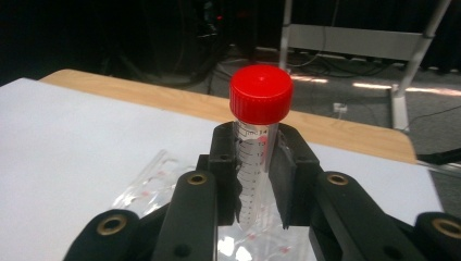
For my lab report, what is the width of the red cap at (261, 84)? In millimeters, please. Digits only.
17

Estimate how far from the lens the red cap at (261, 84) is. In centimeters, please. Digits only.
6.4

